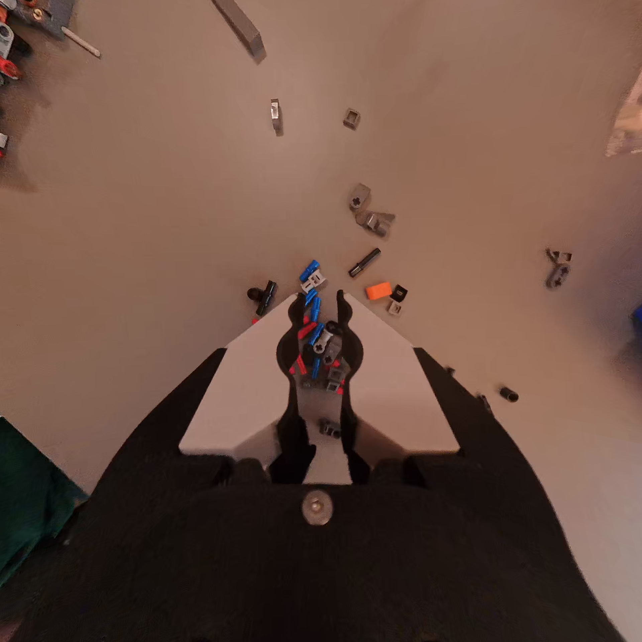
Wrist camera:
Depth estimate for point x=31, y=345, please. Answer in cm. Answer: 19.4 centimetres
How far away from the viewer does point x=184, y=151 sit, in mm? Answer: 171 millimetres
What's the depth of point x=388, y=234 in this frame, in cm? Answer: 17.2 centimetres
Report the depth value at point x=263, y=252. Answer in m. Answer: 0.178 metres
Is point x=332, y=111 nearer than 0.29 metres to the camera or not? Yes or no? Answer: yes
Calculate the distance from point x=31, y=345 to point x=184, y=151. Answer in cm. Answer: 17.6 centimetres
